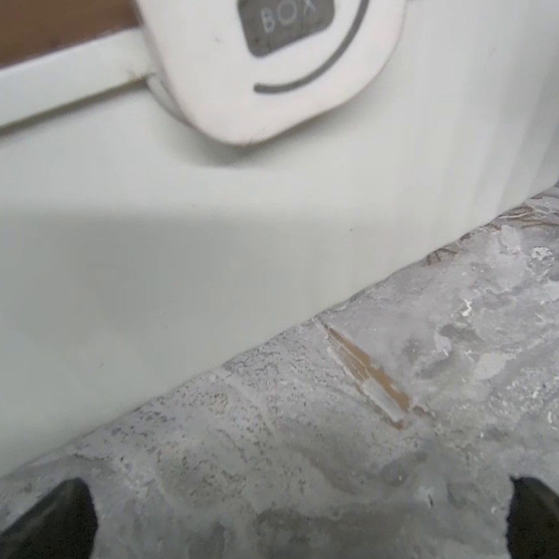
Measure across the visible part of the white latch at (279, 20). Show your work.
Actual size ~ 5.0 cm
Opposite edges: (142, 20), (402, 20)
Size in pixels = 402 - 142 = 260 px
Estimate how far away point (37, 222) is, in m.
0.096
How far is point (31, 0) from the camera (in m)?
0.069
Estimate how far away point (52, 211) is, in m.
0.096
